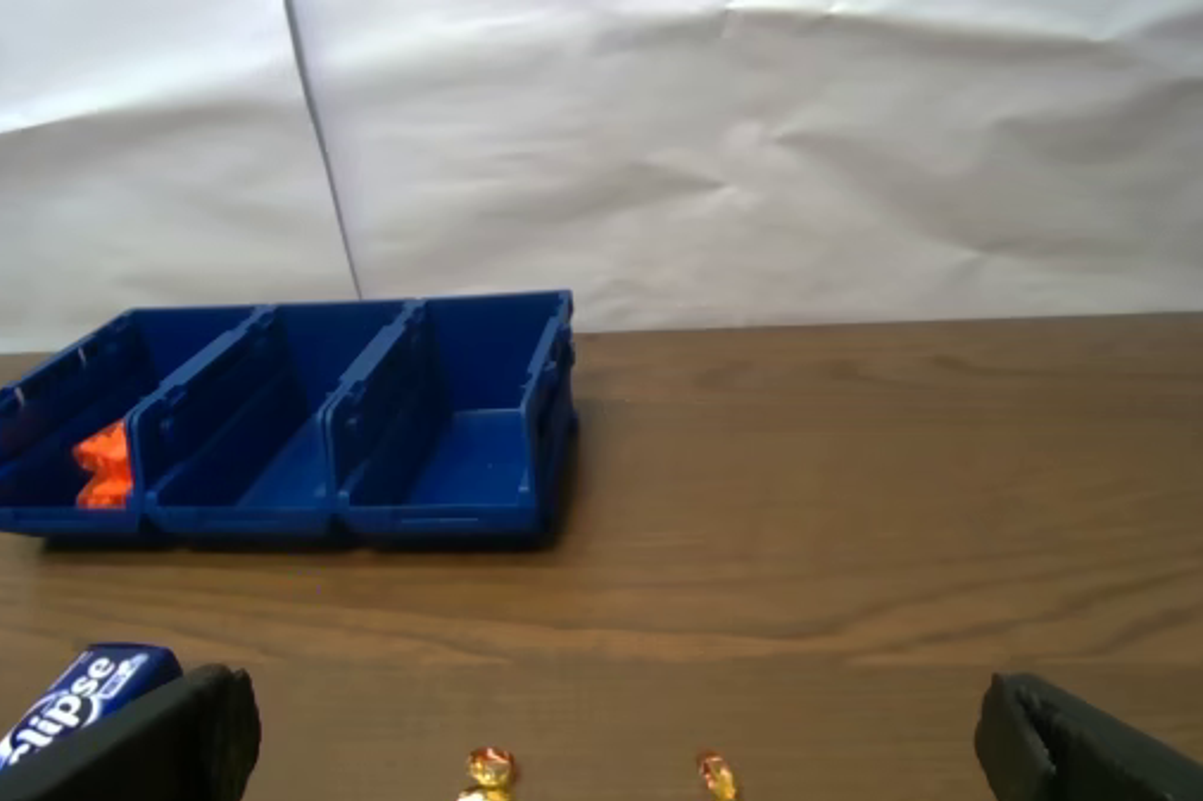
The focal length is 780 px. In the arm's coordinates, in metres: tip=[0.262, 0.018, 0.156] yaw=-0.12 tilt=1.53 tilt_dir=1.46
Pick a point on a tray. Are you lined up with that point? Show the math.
Tray: at (464, 452)
Where the gripper would land, going straight down: below the image
Offset right in the image ≈ -0.115 m
Offset up in the image ≈ 0.314 m
Image right, in the arm's axes = (cos(yaw), sin(yaw)) = (cos(-0.12), sin(-0.12)) = (0.993, -0.120)
Image up, in the arm's axes = (-sin(yaw), cos(yaw)) = (0.120, 0.993)
Move = offset right × image right + offset up × image up = -0.115 × (0.993, -0.120) + 0.314 × (0.120, 0.993) = (-0.077, 0.326) m
Target = tip + move = (0.262, 0.018) + (-0.077, 0.326) = (0.185, 0.344) m
Distance to move = √((-0.077)² + 0.326²) = 0.335 m
Lined up (within 0.02 m)? 0.335 ≥ 0.02, so no
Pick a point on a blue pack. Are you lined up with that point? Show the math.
Blue pack: at (65, 709)
Where the gripper would land, going straight down: below the image
Offset right in the image ≈ -0.222 m
Offset up in the image ≈ 0.117 m
Image right, in the arm's axes = (cos(yaw), sin(yaw)) = (cos(-0.12), sin(-0.12)) = (0.993, -0.120)
Image up, in the arm's axes = (-sin(yaw), cos(yaw)) = (0.120, 0.993)
Move = offset right × image right + offset up × image up = -0.222 × (0.993, -0.120) + 0.117 × (0.120, 0.993) = (-0.206, 0.143) m
Target = tip + move = (0.262, 0.018) + (-0.206, 0.143) = (0.056, 0.161) m
Distance to move = √((-0.206)² + 0.143²) = 0.251 m
Lined up (within 0.02 m)? 0.251 ≥ 0.02, so no
